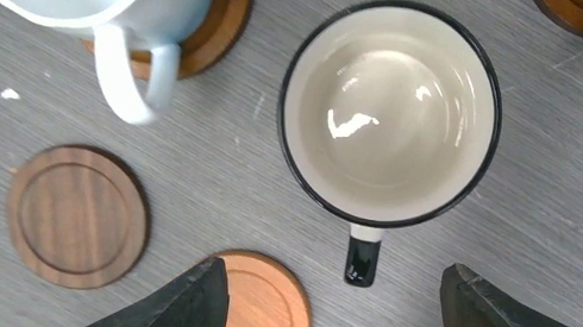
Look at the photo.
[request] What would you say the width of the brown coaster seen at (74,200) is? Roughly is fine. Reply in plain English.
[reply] Somewhere near 89 millimetres.
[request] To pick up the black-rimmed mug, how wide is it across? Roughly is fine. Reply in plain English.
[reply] Something like 89 millimetres.
